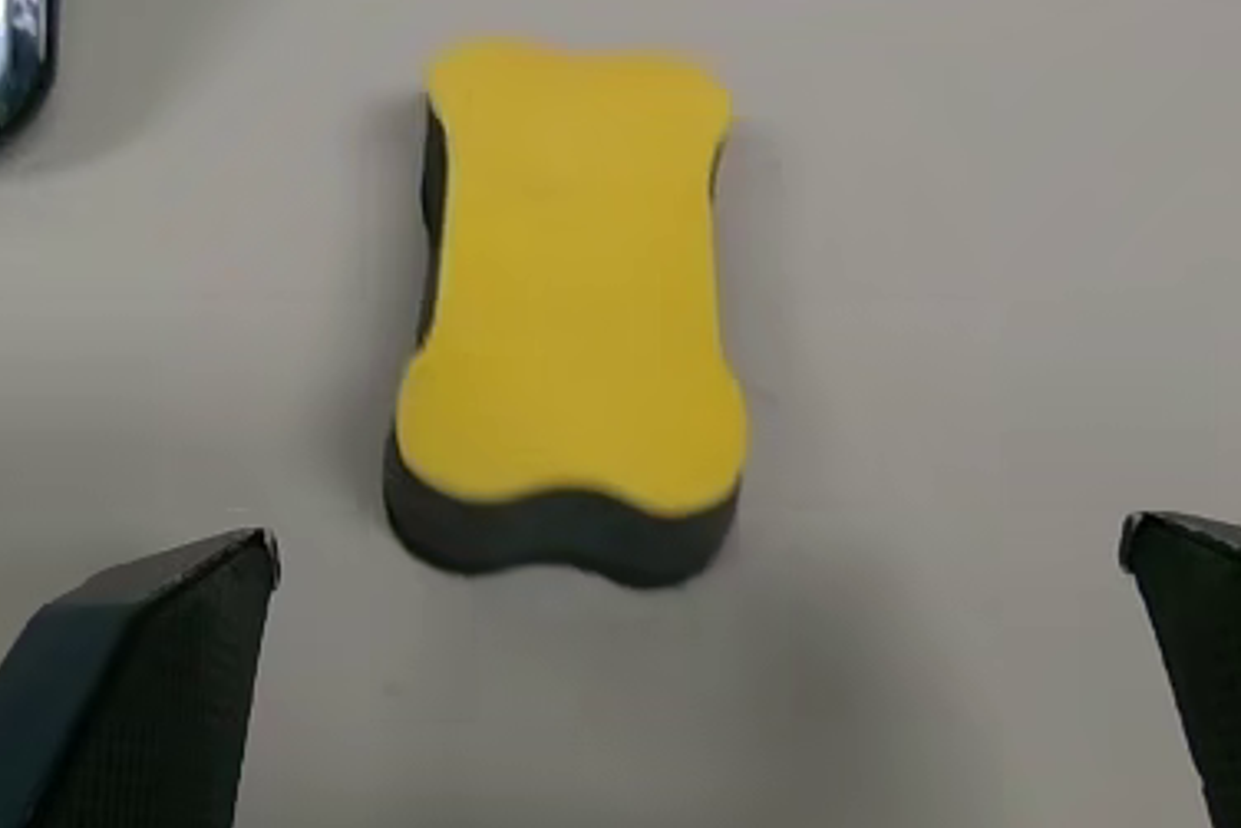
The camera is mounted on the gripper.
Q: What is the longest dimension of the eraser? No need to be exact. Use a full sentence.
A: Tip to tip, the eraser measures about 2 in.
Q: How wide must the gripper open to fit around the eraser? No need to be exact. Use a full sentence.
A: The span of the eraser from edge to edge is 1 in.
Q: Distance of the eraser from the lens? No need to be exact. Use a full sentence.
A: The eraser has a depth from the camera of 5 in.
